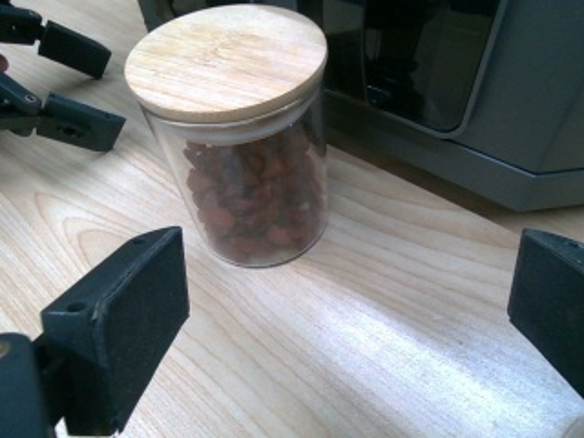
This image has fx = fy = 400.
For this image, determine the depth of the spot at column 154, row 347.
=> 0.08 meters
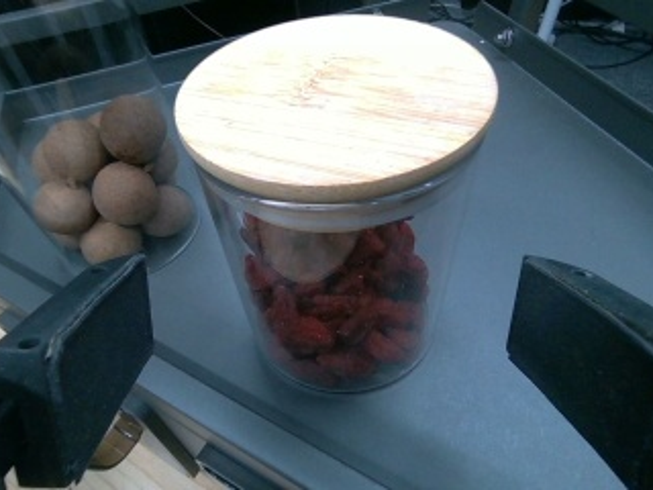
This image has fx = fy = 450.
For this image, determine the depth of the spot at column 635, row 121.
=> 0.20 meters
